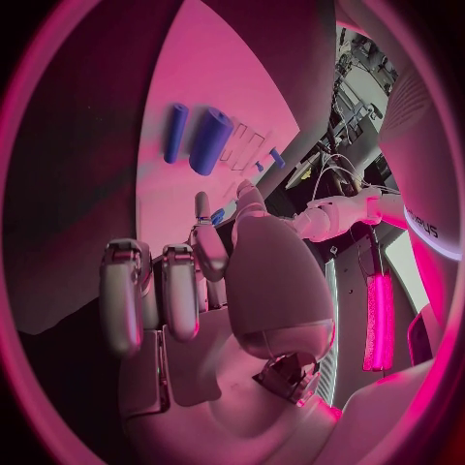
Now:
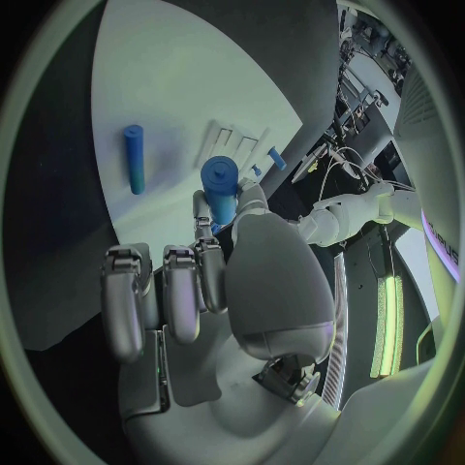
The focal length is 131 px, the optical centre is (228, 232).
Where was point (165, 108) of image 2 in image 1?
[203, 97]
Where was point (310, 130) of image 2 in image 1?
[306, 136]
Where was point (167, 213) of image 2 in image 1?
[181, 194]
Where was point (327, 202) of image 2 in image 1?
[320, 202]
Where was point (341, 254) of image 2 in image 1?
[332, 260]
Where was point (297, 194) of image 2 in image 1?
[290, 200]
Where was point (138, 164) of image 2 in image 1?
[178, 135]
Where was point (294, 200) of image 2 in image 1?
[287, 205]
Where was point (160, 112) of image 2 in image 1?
[199, 100]
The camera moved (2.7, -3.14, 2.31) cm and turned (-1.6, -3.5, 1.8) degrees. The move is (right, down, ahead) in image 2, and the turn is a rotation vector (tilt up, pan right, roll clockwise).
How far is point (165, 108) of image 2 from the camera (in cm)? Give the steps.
Same point in image 1: (203, 97)
Lens distortion: too large to triangulate
Depth: about 7.7 cm
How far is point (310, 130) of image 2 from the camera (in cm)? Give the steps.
Same point in image 1: (306, 136)
Lens distortion: too large to triangulate
Depth: about 33.6 cm
